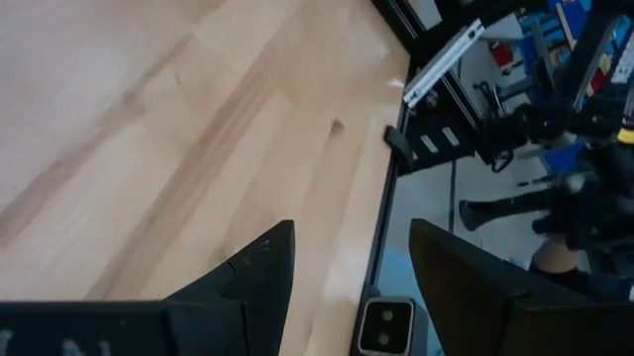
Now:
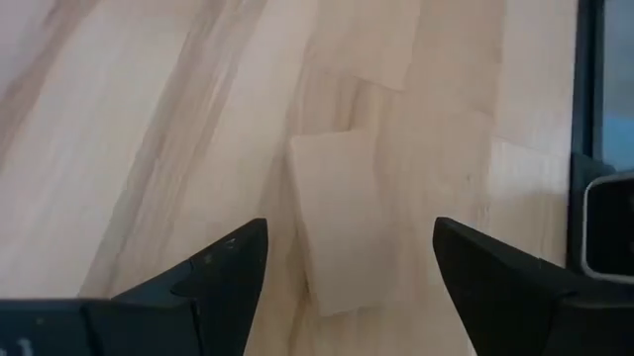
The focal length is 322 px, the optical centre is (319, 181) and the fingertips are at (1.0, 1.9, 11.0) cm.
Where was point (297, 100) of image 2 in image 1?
[237, 218]
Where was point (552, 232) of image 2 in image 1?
[346, 330]
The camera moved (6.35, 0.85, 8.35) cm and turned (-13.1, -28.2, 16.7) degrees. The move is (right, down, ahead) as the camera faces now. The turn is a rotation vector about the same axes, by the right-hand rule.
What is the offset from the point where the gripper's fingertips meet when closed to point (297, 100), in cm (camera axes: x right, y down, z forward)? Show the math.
In image 1: (237, 218)
Lens distortion: small
Without the rotation = (237, 218) rotated by (13.1, 28.2, -16.7) degrees = (400, 142)
Parallax in x = 400 − 297 = 103 px
Pixels from centre = 400 − 319 = 81 px
Depth = (focal length × move right − pixels from centre × move ahead) / parallax = (322 × 6.35 − 81 × 8.35) / 103 = (2044.7 − 676.35) / 103 = 1368.35 / 103 = 13.3 cm
Right of the camera = (x − centre x) × depth / focal length = (297 − 319) × 13.3 / 322 = -0.9 cm
Down from the camera = (y − centre y) × depth / focal length = (100 − 181) × 13.3 / 322 = -3.3 cm
From the fingertips = (right, down, depth) − fingertips = (-0.9, -3.3, 13.3) − (1.0, 1.9, 11.0) = (-1.9, -5.2, 2.3) cm
Between the fingers? no
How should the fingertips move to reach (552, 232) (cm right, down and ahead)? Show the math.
In image 1: (346, 330)
Lens distortion: small
Without the rotation = (346, 330) rotated by (13.1, 28.2, -16.7) degrees = (557, 228)
Parallax in x = 557 − 552 = 5 px, too small to triangulate
Depth by eye ≈ 15.0 cm
Right of the camera = (x − centre x) × depth / focal length = (552 − 319) × 15.0 / 322 = 10.9 cm
Down from the camera = (y − centre y) × depth / focal length = (232 − 181) × 15.0 / 322 = 2.4 cm
From the fingertips = (right, down, depth) − fingertips = (10.9, 2.4, 15.0) − (1.0, 1.9, 11.0) = (9.9, 0.5, 4.0) cm
Between the fingers? no
